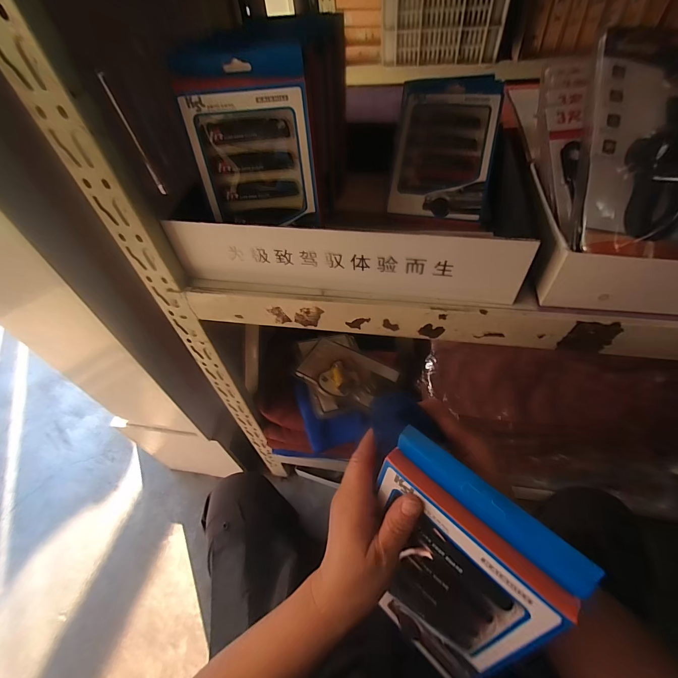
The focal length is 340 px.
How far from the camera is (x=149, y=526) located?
3.098 feet

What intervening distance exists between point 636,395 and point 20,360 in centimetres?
198.3

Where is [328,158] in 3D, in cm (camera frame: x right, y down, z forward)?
(-1.4, -23.6, 44.7)

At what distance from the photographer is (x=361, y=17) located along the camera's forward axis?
3.434ft

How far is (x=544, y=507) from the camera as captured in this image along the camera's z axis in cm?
53.5

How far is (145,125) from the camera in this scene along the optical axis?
405 mm

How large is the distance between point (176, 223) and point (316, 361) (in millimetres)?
380

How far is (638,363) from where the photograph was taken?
741 millimetres

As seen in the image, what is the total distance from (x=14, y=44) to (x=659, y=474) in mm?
1072

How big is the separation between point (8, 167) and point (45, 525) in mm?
1021

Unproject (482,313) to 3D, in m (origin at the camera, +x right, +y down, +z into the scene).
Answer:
(0.154, -0.027, 0.368)

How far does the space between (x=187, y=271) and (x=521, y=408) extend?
688mm

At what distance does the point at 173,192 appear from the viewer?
0.460 metres

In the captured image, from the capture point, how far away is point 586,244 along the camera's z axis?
32.3 cm

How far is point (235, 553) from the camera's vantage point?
46.5 cm

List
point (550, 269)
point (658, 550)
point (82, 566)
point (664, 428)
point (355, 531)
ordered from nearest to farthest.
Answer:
point (355, 531) → point (550, 269) → point (664, 428) → point (658, 550) → point (82, 566)

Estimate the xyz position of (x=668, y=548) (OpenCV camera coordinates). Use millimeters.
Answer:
(761, 484, 790)

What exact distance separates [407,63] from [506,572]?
127.1 centimetres

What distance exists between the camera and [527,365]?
2.556ft

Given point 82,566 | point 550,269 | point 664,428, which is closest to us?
point 550,269

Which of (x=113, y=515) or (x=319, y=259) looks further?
(x=113, y=515)

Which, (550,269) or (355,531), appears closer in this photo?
(355,531)

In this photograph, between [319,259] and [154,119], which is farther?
[154,119]
